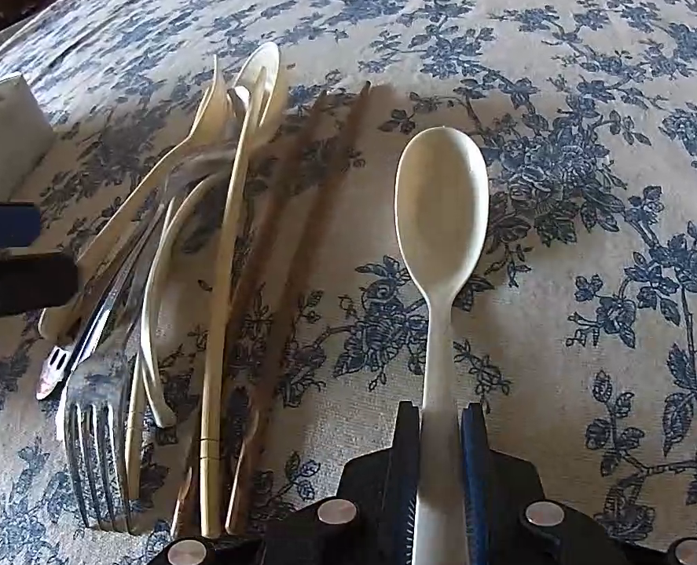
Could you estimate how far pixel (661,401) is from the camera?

Roughly 4.5 inches from the viewpoint.

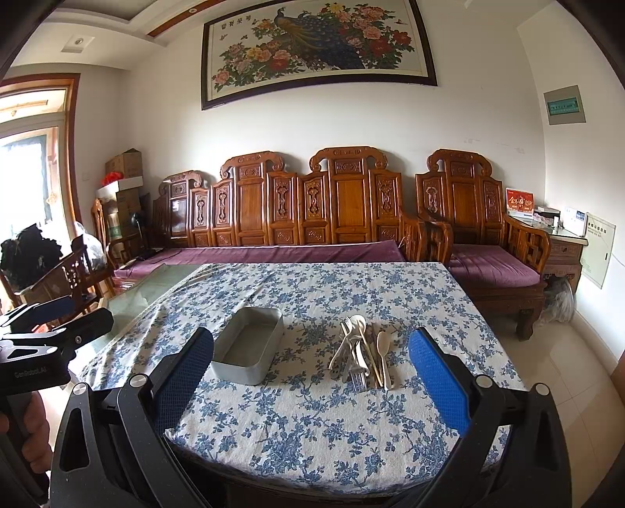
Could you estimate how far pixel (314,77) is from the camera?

Roughly 51.8 inches from the viewpoint.

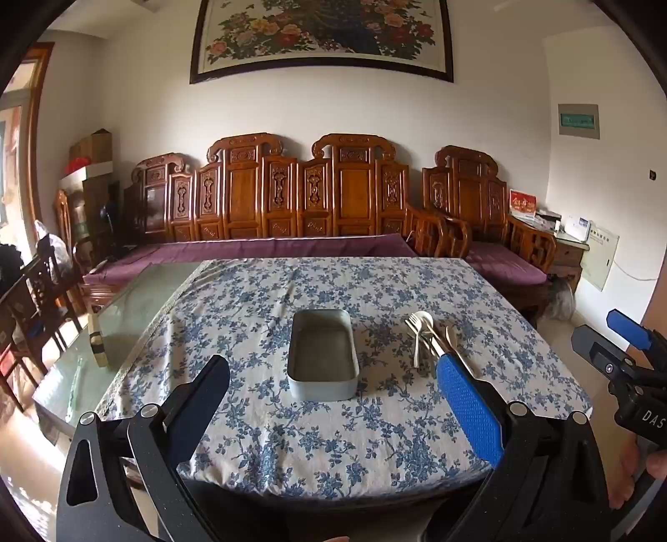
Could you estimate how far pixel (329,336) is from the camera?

Roughly 22.2 inches from the viewpoint.

